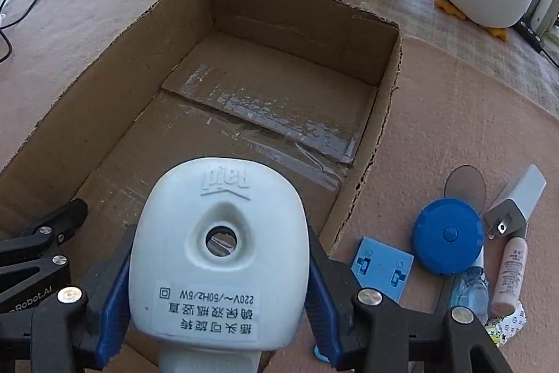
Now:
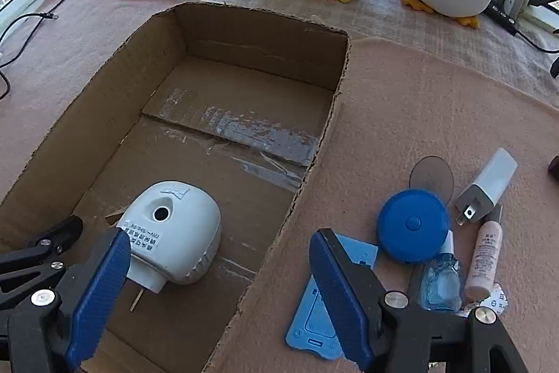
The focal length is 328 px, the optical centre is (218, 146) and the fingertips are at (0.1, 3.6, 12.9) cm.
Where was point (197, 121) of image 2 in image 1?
[224, 103]
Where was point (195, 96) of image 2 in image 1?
[222, 75]
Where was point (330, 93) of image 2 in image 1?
[370, 87]
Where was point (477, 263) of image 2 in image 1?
[505, 279]
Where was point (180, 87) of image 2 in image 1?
[206, 63]
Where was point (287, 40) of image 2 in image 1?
[330, 25]
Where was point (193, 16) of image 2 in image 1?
out of view
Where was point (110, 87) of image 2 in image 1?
[131, 56]
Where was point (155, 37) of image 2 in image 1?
[184, 6]
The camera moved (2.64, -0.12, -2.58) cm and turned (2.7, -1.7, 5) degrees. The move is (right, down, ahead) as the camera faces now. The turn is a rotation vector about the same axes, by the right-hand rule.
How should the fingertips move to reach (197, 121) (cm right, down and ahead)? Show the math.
Match in image 1: (224, 103)
Lens distortion: small
With the camera's turn undone = (224, 103) rotated by (-2.7, 1.7, -5) degrees = (231, 118)
Disparity in x = 231 − 197 = 34 px
Pixels from centre = 231 − 218 = 13 px
Depth = (focal length × move right − pixels from centre × move ahead) / disparity = (328 × 2.64 − 13 × (-2.58)) / 34 = (865.92 − (-33.54)) / 34 = 899.46 / 34 = 26.5 cm
Right of the camera = (x − centre x) × depth / focal length = (197 − 218) × 26.5 / 328 = -1.7 cm
Down from the camera = (y − centre y) × depth / focal length = (121 − 146) × 26.5 / 328 = -2.0 cm
From the fingertips = (right, down, depth) − fingertips = (-1.7, -2.0, 26.5) − (0.1, 3.6, 12.9) = (-1.8, -5.6, 13.6) cm
Between the fingers? no
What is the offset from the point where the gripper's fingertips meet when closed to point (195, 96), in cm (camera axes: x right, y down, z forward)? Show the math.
Match in image 1: (222, 75)
Lens distortion: small
With the camera's turn undone = (222, 75) rotated by (-2.7, 1.7, -5) degrees = (226, 90)
Disparity in x = 226 − 195 = 31 px
Pixels from centre = 226 − 218 = 8 px
Depth = (focal length × move right − pixels from centre × move ahead) / disparity = (328 × 2.64 − 8 × (-2.58)) / 31 = (865.92 − (-20.64)) / 31 = 886.56 / 31 = 28.6 cm
Right of the camera = (x − centre x) × depth / focal length = (195 − 218) × 28.6 / 328 = -2.0 cm
Down from the camera = (y − centre y) × depth / focal length = (96 − 146) × 28.6 / 328 = -4.4 cm
From the fingertips = (right, down, depth) − fingertips = (-2.0, -4.4, 28.6) − (0.1, 3.6, 12.9) = (-2.1, -8.0, 15.7) cm
Between the fingers? no
